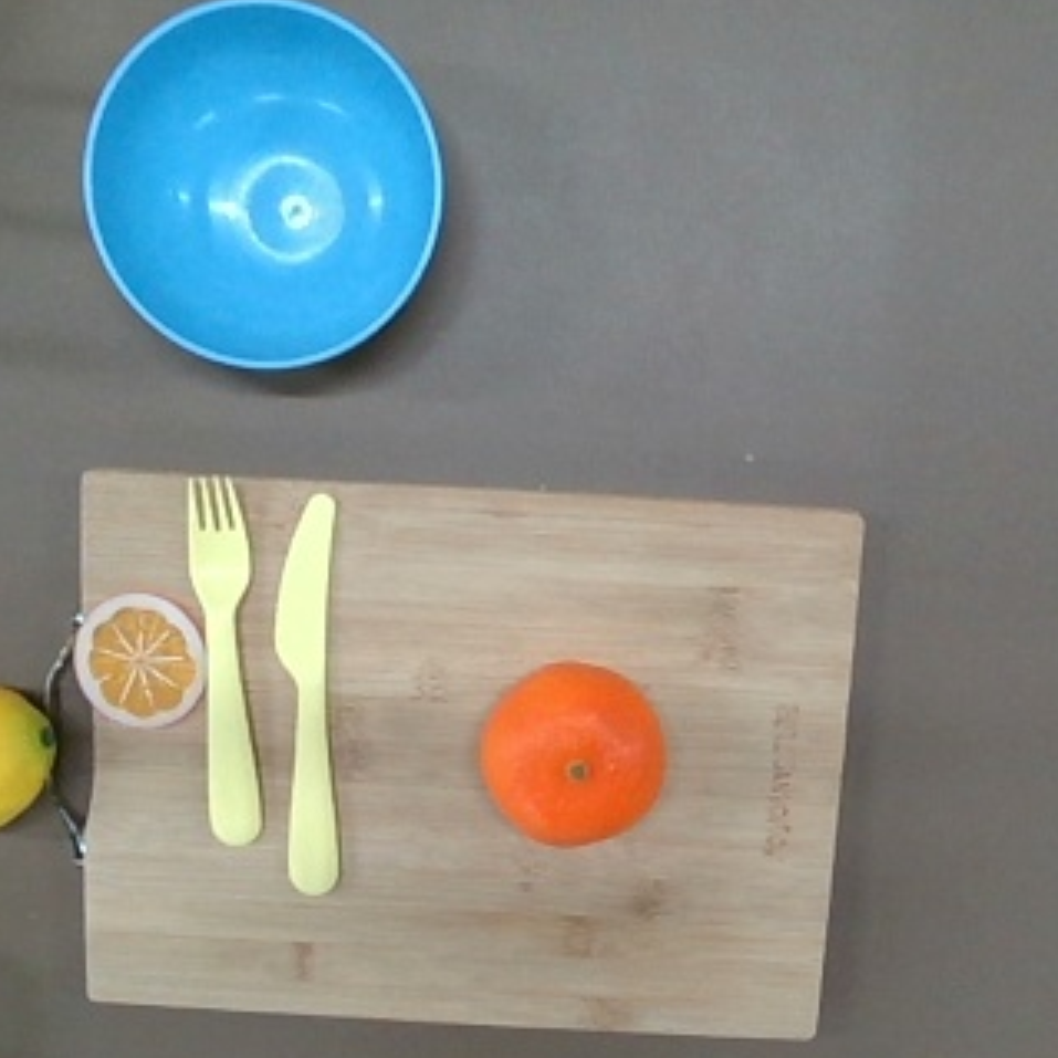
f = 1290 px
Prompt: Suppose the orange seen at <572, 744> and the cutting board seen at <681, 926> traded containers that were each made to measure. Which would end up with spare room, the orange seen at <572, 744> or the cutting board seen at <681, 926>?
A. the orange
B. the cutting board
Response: A

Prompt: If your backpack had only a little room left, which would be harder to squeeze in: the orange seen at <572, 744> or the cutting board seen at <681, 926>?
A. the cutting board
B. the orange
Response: A

